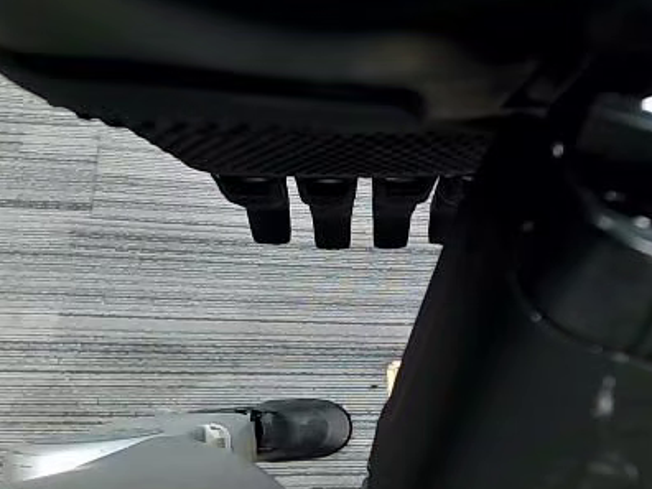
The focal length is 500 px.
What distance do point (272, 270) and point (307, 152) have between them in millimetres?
545

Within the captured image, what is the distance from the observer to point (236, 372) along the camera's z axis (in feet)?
1.88

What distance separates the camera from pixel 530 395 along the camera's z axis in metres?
0.04

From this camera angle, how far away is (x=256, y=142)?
2.96 inches

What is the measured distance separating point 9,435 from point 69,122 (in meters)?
0.38

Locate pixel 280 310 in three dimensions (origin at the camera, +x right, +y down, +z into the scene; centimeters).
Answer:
(-5.3, 8.1, 60.0)

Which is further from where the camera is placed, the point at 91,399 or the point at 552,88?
the point at 91,399

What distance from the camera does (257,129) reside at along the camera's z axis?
68 millimetres

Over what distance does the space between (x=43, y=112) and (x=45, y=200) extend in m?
0.12

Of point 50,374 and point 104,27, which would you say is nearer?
point 104,27

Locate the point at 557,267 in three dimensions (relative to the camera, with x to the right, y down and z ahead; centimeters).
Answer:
(1.9, 0.2, 3.9)

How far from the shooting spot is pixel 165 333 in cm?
58.6

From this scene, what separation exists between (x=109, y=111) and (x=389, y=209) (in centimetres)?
10.5

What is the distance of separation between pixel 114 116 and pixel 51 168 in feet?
2.15

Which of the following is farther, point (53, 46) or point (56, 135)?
point (56, 135)

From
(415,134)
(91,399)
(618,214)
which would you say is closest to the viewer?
(618,214)

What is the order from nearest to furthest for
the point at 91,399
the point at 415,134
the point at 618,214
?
1. the point at 618,214
2. the point at 415,134
3. the point at 91,399

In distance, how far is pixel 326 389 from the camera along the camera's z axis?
56.9 cm

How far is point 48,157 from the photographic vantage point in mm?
653

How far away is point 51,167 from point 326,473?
49.2 cm

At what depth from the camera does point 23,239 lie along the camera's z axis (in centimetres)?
61.6

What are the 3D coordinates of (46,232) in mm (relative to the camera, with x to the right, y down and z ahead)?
(-325, -10, 620)

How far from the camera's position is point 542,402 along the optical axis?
0.04 metres
